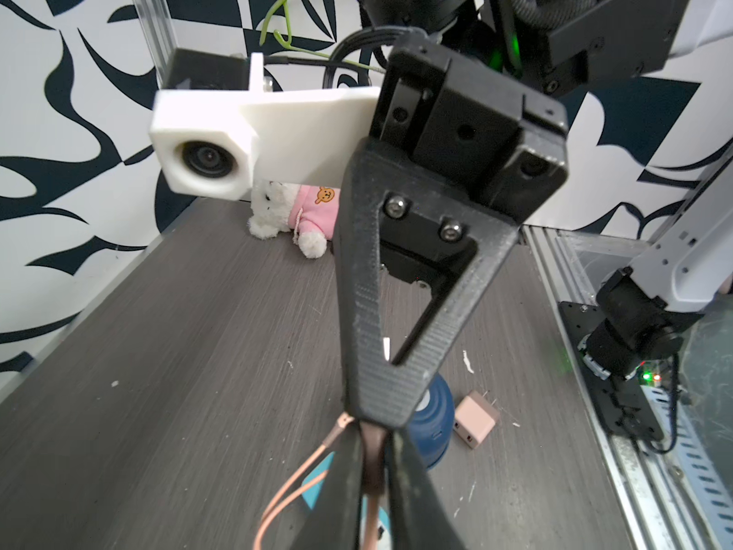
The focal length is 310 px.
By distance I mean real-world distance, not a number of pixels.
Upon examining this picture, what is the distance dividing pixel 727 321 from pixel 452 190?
728 mm

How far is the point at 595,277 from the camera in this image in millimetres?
582

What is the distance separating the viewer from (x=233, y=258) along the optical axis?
56.2cm

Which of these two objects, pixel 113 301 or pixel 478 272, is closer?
pixel 478 272

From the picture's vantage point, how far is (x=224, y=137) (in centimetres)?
11.0

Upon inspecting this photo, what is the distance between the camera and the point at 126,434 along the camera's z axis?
0.355m

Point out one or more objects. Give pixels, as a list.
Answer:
- pink cable (274, 512)

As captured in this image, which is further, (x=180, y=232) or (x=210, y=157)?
(x=180, y=232)

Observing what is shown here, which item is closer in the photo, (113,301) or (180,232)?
(113,301)

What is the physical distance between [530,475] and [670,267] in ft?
0.835

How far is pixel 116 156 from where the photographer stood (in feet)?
1.683

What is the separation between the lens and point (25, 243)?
40.7 centimetres

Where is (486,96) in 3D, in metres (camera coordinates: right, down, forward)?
(0.036, -0.051, 0.091)

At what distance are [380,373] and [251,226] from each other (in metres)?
0.578

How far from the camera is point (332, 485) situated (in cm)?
7.0

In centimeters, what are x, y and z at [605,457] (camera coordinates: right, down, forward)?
(28.3, 20.2, 36.6)

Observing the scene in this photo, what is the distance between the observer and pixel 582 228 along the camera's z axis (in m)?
0.675

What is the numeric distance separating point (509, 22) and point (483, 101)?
0.084 meters
